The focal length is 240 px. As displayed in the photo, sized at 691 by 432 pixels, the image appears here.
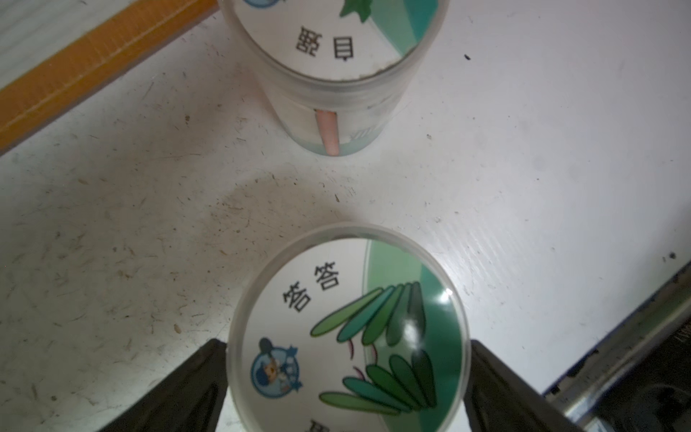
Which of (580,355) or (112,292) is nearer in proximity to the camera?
(112,292)

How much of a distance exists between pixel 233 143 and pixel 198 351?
121 mm

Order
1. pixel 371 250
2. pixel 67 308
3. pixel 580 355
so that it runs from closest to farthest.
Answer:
pixel 371 250 < pixel 67 308 < pixel 580 355

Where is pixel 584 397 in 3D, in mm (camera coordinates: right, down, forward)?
(174, 124, 174)

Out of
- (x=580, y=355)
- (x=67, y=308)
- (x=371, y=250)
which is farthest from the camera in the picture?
(x=580, y=355)

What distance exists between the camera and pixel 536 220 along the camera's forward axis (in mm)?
174

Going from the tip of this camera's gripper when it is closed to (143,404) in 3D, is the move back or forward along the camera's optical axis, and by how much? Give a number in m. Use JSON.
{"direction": "back", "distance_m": 0.032}

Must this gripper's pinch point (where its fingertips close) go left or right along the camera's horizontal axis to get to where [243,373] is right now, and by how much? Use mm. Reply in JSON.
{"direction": "left", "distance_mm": 32}

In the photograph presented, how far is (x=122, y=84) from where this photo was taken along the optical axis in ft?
0.518

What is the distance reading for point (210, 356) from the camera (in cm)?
8.4

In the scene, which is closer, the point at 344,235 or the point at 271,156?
the point at 344,235

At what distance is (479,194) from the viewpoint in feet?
0.563

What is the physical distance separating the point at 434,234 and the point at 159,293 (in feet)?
0.618

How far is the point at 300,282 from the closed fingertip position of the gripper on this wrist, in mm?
38

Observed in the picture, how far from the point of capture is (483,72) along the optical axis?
172 mm

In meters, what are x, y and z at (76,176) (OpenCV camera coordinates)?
(-0.173, -0.024, 0.155)

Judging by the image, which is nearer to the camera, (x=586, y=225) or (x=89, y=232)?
(x=89, y=232)

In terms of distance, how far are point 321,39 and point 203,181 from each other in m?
0.122

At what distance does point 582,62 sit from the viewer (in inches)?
6.99

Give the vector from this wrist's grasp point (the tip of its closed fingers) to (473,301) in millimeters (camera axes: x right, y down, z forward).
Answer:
(91, 7, 76)

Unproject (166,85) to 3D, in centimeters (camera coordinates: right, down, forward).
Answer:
(-11.8, -8.0, 15.9)

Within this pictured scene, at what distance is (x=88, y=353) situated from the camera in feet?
0.506

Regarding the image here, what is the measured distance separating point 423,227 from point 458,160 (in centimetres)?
5.2

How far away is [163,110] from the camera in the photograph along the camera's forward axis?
0.521ft

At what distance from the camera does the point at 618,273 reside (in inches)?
7.02

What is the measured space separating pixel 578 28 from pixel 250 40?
238mm

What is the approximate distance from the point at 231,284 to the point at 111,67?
5.53 inches
